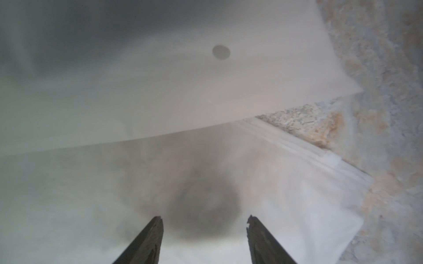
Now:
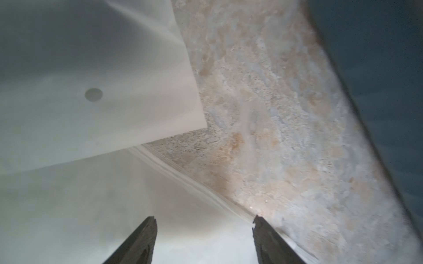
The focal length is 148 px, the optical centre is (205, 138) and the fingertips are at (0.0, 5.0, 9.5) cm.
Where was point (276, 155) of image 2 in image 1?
[381, 142]
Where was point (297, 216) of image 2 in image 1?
[398, 215]
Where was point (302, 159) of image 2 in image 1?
[413, 149]
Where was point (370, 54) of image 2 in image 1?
out of view
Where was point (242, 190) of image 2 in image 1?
[337, 179]
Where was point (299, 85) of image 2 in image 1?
[421, 57]
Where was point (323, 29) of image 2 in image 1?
out of view
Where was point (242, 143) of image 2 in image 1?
[342, 126]
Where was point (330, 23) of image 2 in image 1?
out of view
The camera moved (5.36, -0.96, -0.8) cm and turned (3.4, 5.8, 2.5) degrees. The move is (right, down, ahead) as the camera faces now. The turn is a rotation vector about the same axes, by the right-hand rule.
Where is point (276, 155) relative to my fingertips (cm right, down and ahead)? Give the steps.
Match in image 1: (381, 142)
Lens distortion: small
Without the rotation = (381, 142) rotated by (-3.4, -5.8, -2.5) degrees = (349, 143)
Disparity in x = 349 - 276 = 73 px
Pixels from centre = 349 - 205 = 144 px
Depth = (focal length · move right - pixels from centre · move ahead) / disparity = (148 · 5.36 - 144 · (-0.8)) / 73 = (793.28 - (-115.2)) / 73 = 908.48 / 73 = 12.4 cm
Right of the camera = (x - centre x) · depth / focal length = (276 - 205) · 12.4 / 148 = 5.9 cm
Down from the camera = (y - centre y) · depth / focal length = (155 - 138) · 12.4 / 148 = 1.4 cm
Offset = (right, down, depth) - fingertips = (5.9, 1.4, 12.4) - (0.0, 5.0, 9.5) = (5.9, -3.6, 2.9) cm
Would closing now pinch that exact spot? no
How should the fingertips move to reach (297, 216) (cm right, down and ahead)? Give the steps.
Match in image 1: (398, 215)
Lens distortion: small
Without the rotation = (398, 215) rotated by (-3.4, -5.8, -2.5) degrees = (370, 209)
Disparity in x = 370 - 297 = 73 px
Pixels from centre = 370 - 205 = 165 px
Depth = (focal length · move right - pixels from centre · move ahead) / disparity = (148 · 5.36 - 165 · (-0.8)) / 73 = (793.28 - (-132)) / 73 = 925.28 / 73 = 12.7 cm
Right of the camera ≈ 7.9 cm
Down from the camera ≈ 6.3 cm
Offset = (right, down, depth) - fingertips = (7.9, 6.3, 12.7) - (0.0, 5.0, 9.5) = (7.9, 1.3, 3.2) cm
Would closing now pinch that exact spot? no
